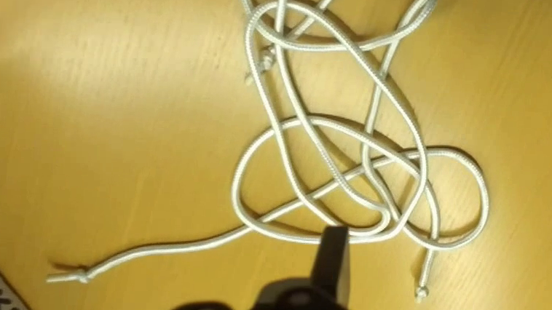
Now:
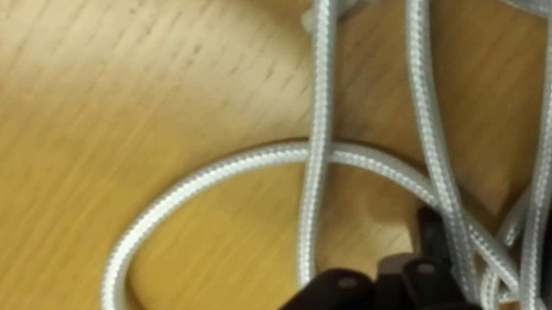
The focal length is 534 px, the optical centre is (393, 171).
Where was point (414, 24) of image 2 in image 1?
[285, 74]
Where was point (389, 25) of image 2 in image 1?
[278, 76]
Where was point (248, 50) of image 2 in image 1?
[229, 98]
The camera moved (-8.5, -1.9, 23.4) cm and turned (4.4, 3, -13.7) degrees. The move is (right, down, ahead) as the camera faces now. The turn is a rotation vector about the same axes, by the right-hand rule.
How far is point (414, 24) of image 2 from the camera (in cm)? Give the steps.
Match in image 1: (285, 74)
Lens distortion: small
With the camera's turn undone = (285, 74) rotated by (-4.4, -3, 13.7) degrees = (279, 89)
Parallax in x = 279 - 414 = -135 px
Pixels from centre = 279 - 393 = -114 px
Depth = (focal length * move right - pixels from centre * move ahead) / parallax = (534 * (-8.5) - (-114) * 23.4) / (-135) = (-4539 - (-2667.6)) / (-135) = -1871.4 / (-135) = 13.9 cm
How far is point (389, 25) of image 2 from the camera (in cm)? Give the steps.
Match in image 1: (278, 76)
Lens distortion: small
With the camera's turn undone = (278, 76) rotated by (-4.4, -3, 13.7) degrees = (271, 89)
Parallax in x = 271 - 389 = -118 px
Pixels from centre = 271 - 393 = -122 px
Depth = (focal length * move right - pixels from centre * move ahead) / parallax = (534 * (-8.5) - (-122) * 23.4) / (-118) = (-4539 - (-2854.8)) / (-118) = -1684.2 / (-118) = 14.3 cm
